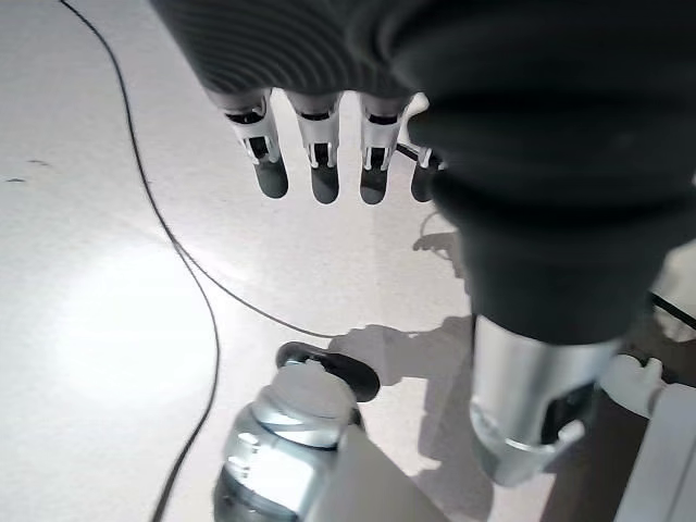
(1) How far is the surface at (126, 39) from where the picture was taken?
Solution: 62.5 cm
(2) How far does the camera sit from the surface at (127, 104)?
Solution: 61.1 cm
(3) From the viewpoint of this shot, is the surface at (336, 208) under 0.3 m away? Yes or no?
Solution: No
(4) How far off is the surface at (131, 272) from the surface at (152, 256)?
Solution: 4.5 cm
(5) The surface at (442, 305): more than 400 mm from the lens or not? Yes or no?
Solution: Yes
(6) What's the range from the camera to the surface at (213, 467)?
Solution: 54.9 cm
